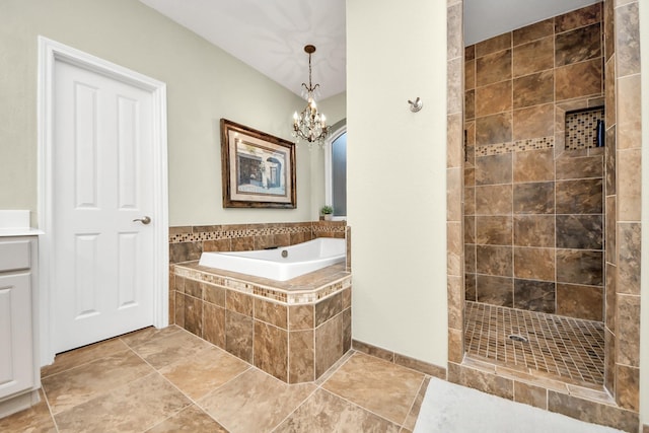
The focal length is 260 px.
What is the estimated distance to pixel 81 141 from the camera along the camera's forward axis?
1741 mm

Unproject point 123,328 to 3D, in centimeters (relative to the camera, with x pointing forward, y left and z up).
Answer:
(194, 153, -85)

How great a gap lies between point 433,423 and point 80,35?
9.89 ft

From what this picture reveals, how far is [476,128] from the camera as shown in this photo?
2531mm

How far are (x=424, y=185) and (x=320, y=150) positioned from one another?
243 centimetres

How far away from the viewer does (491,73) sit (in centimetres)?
245

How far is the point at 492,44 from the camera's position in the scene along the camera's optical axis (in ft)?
8.04

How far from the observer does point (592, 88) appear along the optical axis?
6.74 feet

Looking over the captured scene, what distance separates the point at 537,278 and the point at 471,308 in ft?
2.05

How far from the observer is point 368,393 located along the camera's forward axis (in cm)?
130

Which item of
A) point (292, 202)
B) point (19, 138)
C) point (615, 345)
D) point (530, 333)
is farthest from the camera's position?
point (292, 202)

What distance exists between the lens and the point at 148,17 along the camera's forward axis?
79.0 inches

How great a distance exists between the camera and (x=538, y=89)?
7.33 feet

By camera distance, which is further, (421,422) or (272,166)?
(272,166)

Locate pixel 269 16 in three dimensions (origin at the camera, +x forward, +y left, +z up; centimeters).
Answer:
(212, 46, 166)

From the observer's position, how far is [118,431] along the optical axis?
3.52 feet

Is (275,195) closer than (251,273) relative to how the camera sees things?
No

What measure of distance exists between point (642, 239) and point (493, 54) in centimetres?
218

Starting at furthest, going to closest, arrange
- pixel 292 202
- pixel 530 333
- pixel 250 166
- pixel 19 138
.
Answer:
1. pixel 292 202
2. pixel 250 166
3. pixel 530 333
4. pixel 19 138

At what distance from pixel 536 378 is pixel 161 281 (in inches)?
98.6

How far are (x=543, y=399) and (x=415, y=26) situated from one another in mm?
2039

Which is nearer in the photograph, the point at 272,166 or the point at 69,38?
the point at 69,38

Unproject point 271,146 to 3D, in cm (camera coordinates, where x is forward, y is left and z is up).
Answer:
(300, 63, 82)
